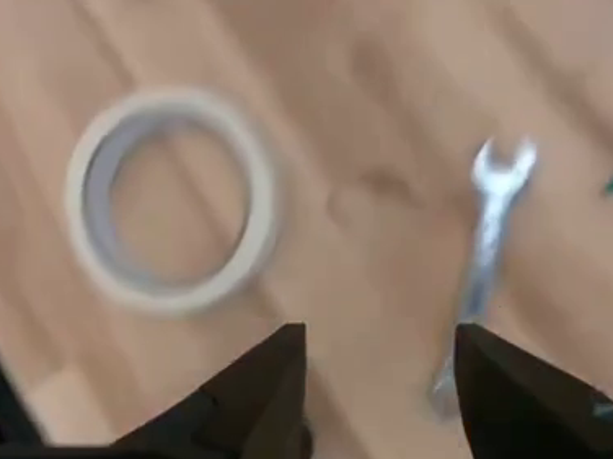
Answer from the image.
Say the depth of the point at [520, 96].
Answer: Around 222 mm
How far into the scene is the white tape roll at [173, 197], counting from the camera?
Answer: Around 255 mm
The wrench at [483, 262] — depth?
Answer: Around 222 mm
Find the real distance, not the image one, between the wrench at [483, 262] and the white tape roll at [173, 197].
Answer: Around 146 mm
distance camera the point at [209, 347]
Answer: Around 250 mm
